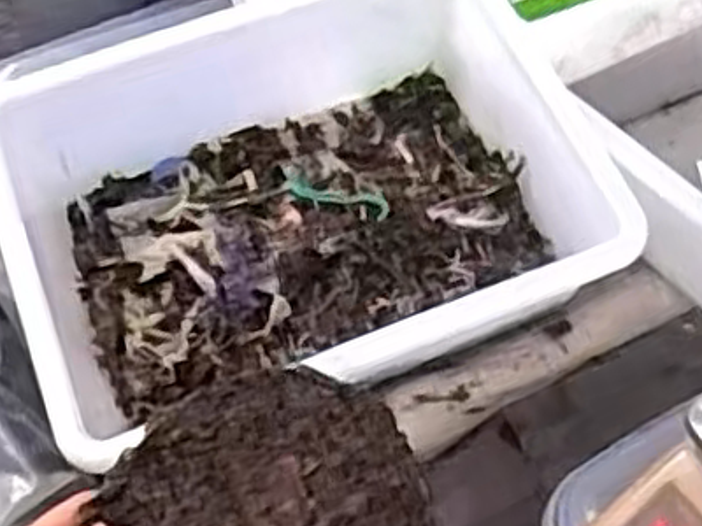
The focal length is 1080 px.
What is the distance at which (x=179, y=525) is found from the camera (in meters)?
0.482

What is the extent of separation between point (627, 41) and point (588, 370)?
27.6cm

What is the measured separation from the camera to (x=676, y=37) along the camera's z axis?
85.6 centimetres

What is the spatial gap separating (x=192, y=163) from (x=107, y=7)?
26.7 cm

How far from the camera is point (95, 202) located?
2.451 feet

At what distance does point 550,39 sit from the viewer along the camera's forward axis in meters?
0.801

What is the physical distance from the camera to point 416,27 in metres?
0.758

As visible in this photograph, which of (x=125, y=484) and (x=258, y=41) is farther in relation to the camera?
(x=258, y=41)

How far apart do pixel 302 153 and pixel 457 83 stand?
12.5cm

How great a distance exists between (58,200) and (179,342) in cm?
15.5

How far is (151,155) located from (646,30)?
391 millimetres

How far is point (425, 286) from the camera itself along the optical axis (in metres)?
0.706

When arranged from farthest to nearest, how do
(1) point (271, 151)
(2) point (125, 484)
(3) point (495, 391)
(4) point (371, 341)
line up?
1. (1) point (271, 151)
2. (3) point (495, 391)
3. (4) point (371, 341)
4. (2) point (125, 484)

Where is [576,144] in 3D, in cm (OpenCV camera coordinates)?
(15.4, -8.1, 72.4)

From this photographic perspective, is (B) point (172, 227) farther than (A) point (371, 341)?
Yes

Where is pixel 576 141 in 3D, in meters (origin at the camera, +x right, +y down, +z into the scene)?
(0.154, -0.083, 0.725)

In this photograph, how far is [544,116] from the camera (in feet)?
2.417

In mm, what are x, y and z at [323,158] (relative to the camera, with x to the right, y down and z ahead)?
(-19, -74, 766)

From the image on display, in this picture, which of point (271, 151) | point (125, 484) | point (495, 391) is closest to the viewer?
point (125, 484)

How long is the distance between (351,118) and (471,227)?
130 mm

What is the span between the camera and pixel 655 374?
2.356 feet

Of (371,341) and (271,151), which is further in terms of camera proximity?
(271,151)

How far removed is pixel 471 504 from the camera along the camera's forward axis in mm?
684
